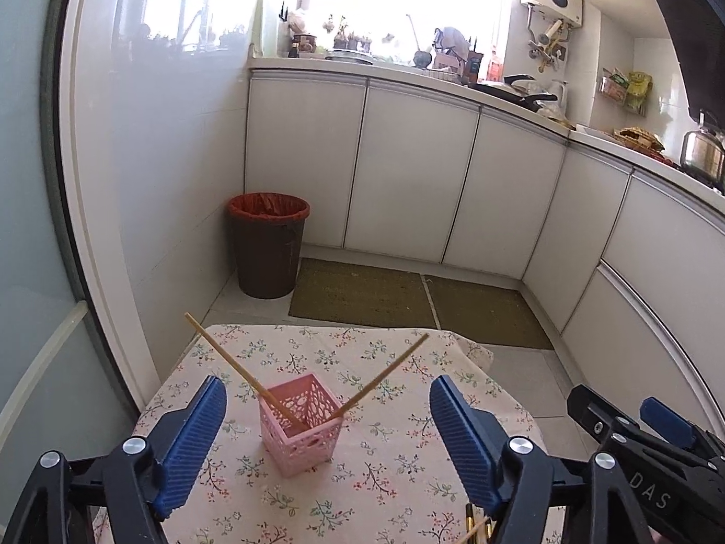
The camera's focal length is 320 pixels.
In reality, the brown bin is 21.7 cm wide.
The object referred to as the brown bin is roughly 37.2 cm long.
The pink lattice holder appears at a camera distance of 31.3 cm.
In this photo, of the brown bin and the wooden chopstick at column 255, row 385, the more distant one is the brown bin.
